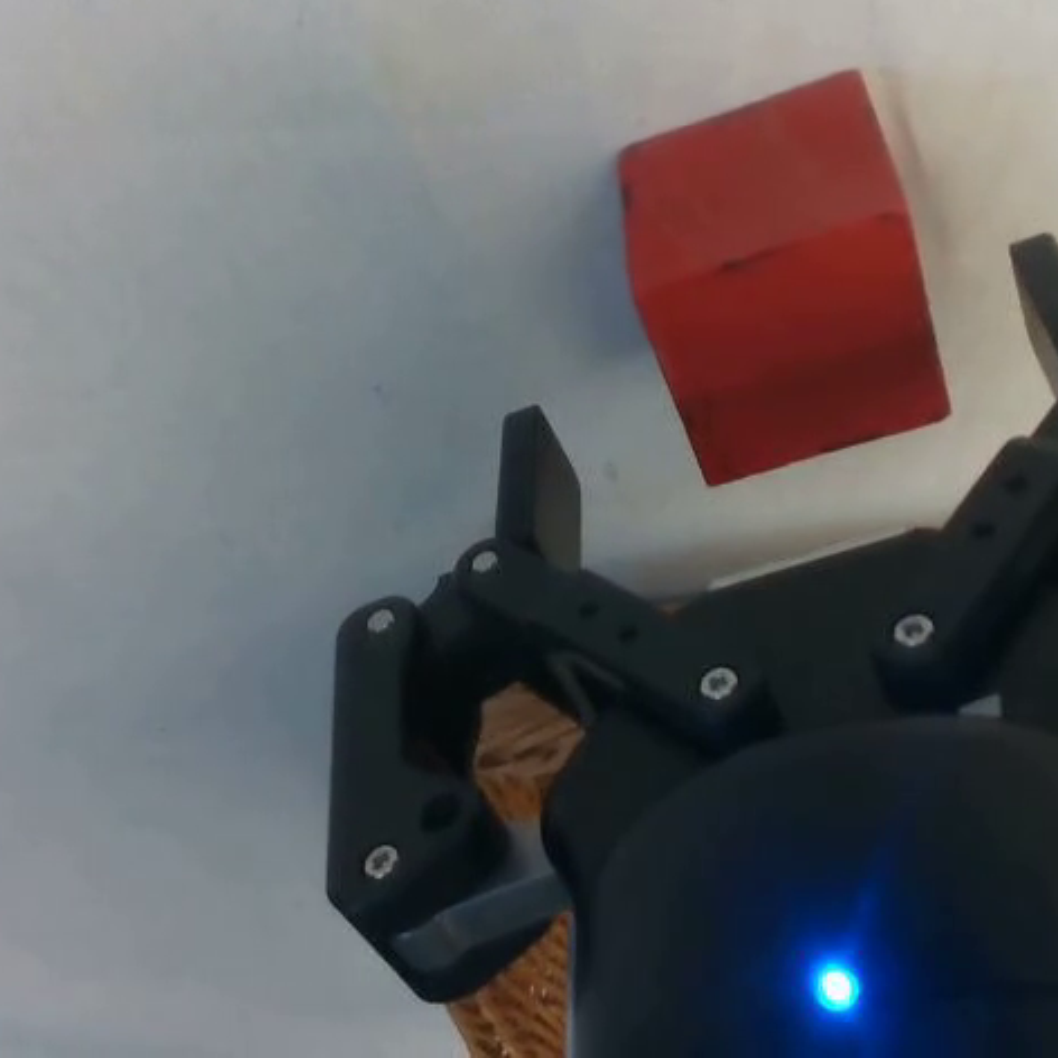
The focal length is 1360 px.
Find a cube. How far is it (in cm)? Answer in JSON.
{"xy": [785, 274], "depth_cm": 23.1}
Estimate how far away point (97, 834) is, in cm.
41.7
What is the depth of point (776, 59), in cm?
25.7
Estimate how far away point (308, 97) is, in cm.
25.9
